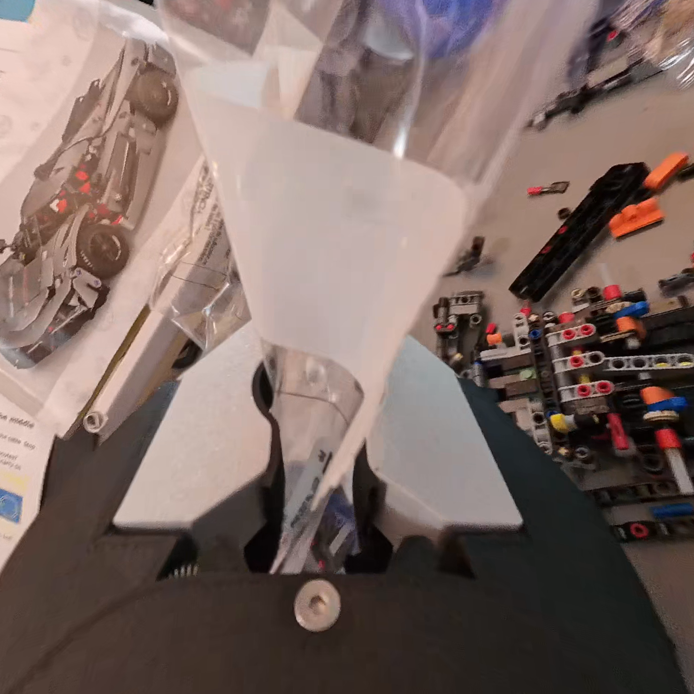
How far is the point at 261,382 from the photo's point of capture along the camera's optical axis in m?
0.094

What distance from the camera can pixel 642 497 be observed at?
0.190 metres

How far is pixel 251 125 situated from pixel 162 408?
62 millimetres

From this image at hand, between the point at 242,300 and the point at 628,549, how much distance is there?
26.1 cm

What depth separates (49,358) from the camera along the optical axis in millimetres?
234

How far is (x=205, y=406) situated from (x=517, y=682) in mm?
69

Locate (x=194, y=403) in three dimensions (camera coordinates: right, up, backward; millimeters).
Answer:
(-35, -13, -84)

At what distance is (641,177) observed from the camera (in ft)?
0.808

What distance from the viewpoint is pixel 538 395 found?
0.213 metres

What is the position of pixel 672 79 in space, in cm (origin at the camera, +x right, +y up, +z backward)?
(21.7, 18.0, -26.9)

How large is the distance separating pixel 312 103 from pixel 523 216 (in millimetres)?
295

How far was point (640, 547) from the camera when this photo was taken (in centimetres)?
18.9

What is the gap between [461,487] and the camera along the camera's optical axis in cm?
7.0

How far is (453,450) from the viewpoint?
0.077 m

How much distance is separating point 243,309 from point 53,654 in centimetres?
24.2

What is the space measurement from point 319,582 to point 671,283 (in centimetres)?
25.1

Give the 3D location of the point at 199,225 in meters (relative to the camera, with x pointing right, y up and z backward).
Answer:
(-0.098, 0.080, -0.242)

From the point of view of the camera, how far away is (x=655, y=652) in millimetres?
52
